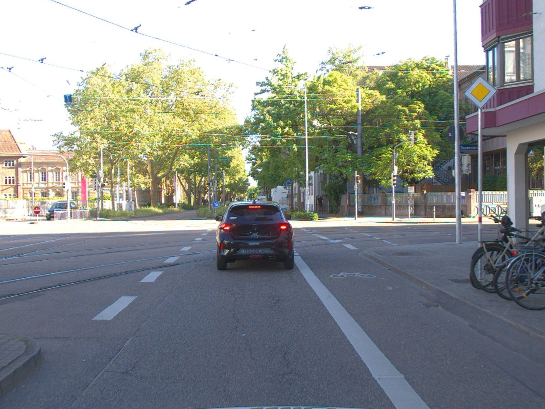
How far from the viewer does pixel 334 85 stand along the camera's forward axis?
4575cm

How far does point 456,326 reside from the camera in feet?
22.3

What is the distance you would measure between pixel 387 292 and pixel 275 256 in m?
2.94

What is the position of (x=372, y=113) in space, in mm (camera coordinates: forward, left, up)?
(49995, -8966, 7814)

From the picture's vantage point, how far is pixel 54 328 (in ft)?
22.0

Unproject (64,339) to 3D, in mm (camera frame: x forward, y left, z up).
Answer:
(6175, 2335, -1441)

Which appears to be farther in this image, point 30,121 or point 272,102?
point 272,102

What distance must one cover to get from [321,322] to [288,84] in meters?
41.0

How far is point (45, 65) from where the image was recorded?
1565 cm

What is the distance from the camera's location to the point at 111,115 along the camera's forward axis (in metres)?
56.5

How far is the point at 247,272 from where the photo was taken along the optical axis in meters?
11.7

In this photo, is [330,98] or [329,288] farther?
[330,98]

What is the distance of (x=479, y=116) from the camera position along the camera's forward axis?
17.0m

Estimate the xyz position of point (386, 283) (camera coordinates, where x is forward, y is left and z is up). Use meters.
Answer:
(10.15, -2.08, -1.38)

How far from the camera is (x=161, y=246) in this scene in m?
19.0

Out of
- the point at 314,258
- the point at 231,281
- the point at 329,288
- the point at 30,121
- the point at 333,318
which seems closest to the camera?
the point at 333,318

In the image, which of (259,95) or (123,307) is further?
(259,95)

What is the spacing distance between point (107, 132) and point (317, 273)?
4798cm

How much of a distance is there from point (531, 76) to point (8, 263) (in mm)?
15551

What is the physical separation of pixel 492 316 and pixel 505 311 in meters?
0.17

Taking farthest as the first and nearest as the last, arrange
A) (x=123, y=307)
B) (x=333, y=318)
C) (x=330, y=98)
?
1. (x=330, y=98)
2. (x=123, y=307)
3. (x=333, y=318)

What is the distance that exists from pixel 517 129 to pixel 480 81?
8.28 m

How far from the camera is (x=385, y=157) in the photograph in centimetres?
4282
